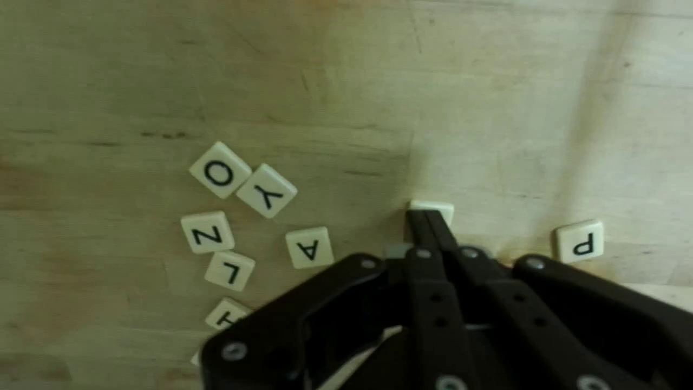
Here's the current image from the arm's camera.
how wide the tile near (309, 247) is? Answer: 2.0 cm.
